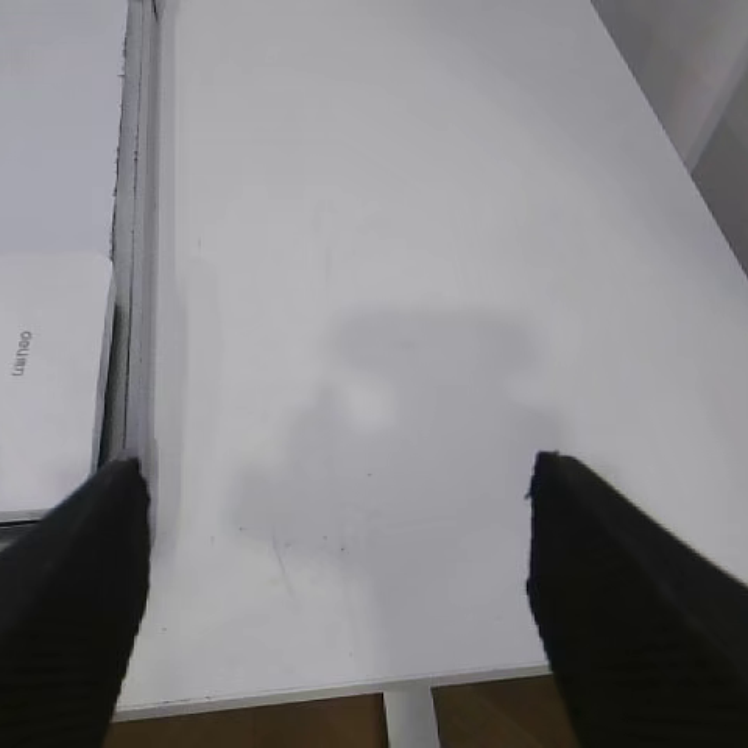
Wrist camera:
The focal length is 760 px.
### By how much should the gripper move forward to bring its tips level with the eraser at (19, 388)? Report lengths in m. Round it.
roughly 0.18 m

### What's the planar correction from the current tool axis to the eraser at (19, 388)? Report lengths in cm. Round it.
left 12 cm, down 7 cm

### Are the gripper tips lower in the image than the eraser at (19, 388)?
yes

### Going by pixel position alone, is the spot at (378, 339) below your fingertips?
no

